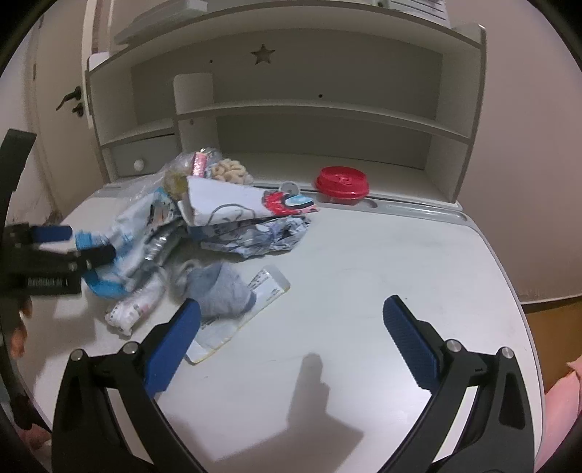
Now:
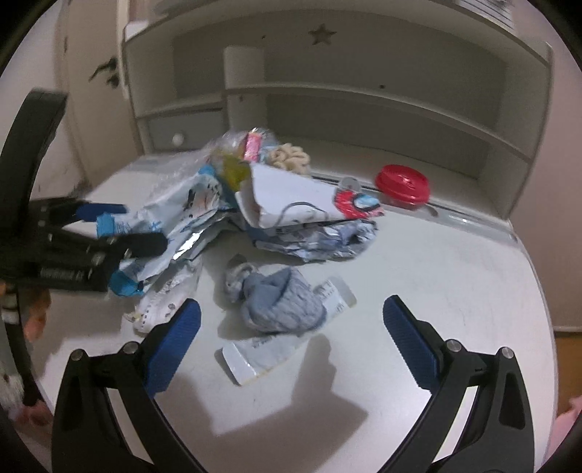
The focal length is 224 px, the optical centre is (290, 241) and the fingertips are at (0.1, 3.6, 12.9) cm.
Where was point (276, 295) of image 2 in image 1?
[209, 284]
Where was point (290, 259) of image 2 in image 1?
[233, 257]
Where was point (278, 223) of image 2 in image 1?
[210, 222]
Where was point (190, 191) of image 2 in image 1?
[151, 207]
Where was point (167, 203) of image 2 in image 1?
[135, 216]
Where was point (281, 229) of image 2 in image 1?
[218, 229]
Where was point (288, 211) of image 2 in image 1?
[218, 211]
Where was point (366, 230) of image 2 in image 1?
[295, 223]
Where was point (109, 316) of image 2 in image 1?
[87, 318]
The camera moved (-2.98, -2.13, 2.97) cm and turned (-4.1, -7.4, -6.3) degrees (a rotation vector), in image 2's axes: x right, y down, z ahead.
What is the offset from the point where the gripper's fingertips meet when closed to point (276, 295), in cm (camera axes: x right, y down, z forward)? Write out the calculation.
Same point in image 1: (209, 284)
Lens distortion: small
Corrected for the turn = (209, 284) rotated by (4.1, 7.4, 6.3) degrees = (238, 259)
Shift in x = 238 - 276 = -38 px
Pixels from centre = 238 - 290 = -52 px
Depth = (focal length · move right - pixels from centre · move ahead) / shift = (224 · (-2.98) - (-52) · 2.97) / (-38) = (-667.52 - (-154.44)) / (-38) = -513.08 / (-38) = 13.5 cm
Right of the camera = (x - centre x) · depth / focal length = (276 - 290) · 13.5 / 224 = -0.8 cm
Down from the camera = (y - centre y) · depth / focal length = (295 - 241) · 13.5 / 224 = 3.3 cm
From the fingertips = (right, down, depth) - fingertips = (-0.8, 3.3, 13.5) - (0.1, 3.6, 12.9) = (-0.9, -0.3, 0.6) cm
If I closed now, would that point be between the fingertips? maybe
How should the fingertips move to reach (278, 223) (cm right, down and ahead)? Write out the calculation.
Same point in image 1: (210, 222)
Lens distortion: too large to triangulate
Depth ≈ 14.0 cm
Right of the camera = (x - centre x) · depth / focal length = (278 - 290) · 14.0 / 224 = -0.8 cm
Down from the camera = (y - centre y) · depth / focal length = (223 - 241) · 14.0 / 224 = -1.1 cm
From the fingertips = (right, down, depth) - fingertips = (-0.8, -1.1, 14.0) - (0.1, 3.6, 12.9) = (-0.9, -4.7, 1.1) cm
If I closed now, would that point be between the fingertips? no
